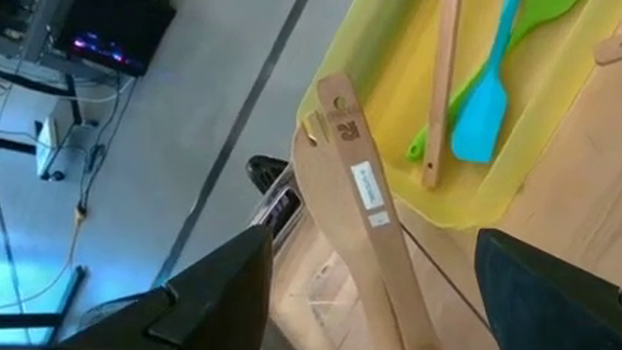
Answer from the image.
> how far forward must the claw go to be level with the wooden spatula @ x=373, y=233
17.2 centimeters
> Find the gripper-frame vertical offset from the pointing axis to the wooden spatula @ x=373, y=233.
Down 8.4 centimeters
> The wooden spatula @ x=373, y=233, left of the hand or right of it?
Right
